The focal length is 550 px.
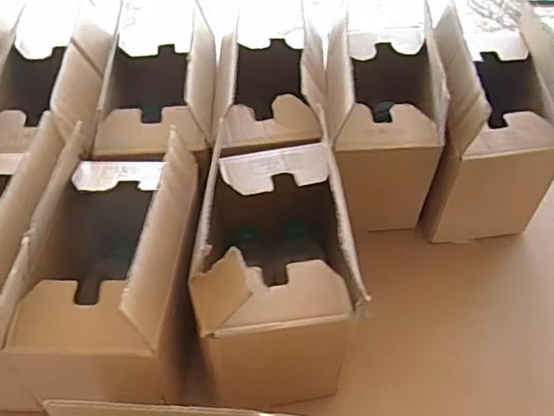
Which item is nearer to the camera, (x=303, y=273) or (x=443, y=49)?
(x=303, y=273)

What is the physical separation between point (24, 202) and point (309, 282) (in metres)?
0.261

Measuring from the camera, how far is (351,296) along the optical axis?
0.494 metres

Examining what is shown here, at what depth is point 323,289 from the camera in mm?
496

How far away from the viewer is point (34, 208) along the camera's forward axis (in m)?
0.477

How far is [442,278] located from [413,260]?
1.79 inches

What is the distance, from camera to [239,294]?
1.468ft

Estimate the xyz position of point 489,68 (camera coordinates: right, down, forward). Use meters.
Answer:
(0.276, -0.180, 0.728)

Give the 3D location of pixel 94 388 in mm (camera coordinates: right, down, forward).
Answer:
(-174, 172, 515)

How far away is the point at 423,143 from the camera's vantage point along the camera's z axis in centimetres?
62.9

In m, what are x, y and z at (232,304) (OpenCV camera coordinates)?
(-0.037, 0.080, 0.451)

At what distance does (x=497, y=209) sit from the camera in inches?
27.31

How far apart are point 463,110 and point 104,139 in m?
0.401

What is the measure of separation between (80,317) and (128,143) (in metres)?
0.232

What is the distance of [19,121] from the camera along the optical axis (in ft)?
2.075

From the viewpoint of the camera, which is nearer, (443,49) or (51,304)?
(51,304)

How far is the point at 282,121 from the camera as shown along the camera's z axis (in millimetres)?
644

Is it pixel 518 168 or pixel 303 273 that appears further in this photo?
pixel 518 168

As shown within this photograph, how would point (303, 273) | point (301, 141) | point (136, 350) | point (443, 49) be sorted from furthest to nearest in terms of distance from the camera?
point (443, 49) > point (301, 141) > point (303, 273) > point (136, 350)

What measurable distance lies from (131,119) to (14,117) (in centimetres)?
13.4

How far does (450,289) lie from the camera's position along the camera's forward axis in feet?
2.507

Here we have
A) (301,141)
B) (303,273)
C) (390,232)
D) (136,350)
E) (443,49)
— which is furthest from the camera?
(390,232)

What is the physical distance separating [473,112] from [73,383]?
49.5cm
